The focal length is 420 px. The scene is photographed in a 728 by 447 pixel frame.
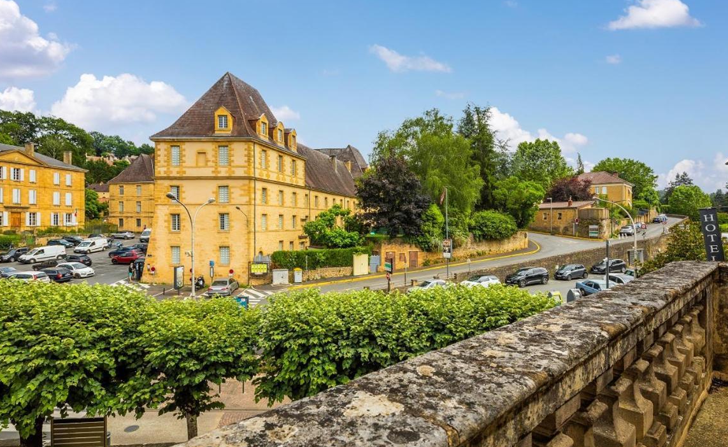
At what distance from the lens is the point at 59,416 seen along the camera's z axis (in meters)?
14.4

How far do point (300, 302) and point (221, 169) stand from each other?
2515 cm

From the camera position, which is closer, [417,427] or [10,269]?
[417,427]

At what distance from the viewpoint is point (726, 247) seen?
59.8 ft

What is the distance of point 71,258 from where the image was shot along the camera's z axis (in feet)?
136

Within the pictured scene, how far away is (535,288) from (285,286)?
1922 cm

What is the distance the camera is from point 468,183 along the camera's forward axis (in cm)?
4217

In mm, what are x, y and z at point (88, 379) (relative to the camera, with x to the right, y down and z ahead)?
(-5520, 3140, 8712)

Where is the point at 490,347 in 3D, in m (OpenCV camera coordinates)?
(0.67, 0.65, 2.21)

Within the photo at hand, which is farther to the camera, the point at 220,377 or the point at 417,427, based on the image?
the point at 220,377

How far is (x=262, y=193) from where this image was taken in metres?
34.0

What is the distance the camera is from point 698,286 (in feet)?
13.8

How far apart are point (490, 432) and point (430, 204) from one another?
126 ft

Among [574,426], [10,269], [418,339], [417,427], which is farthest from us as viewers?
[10,269]

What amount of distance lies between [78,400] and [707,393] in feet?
35.8

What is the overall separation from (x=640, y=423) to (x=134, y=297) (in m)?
11.3

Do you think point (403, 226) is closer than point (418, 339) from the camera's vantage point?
No

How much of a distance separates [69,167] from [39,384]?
202ft

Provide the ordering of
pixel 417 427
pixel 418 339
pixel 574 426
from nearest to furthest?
1. pixel 417 427
2. pixel 574 426
3. pixel 418 339

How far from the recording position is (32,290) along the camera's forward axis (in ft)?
33.9

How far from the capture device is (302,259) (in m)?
34.6

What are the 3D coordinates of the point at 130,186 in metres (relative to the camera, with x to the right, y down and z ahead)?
(-36.86, -5.84, 67.94)

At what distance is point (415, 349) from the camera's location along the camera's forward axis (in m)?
8.30
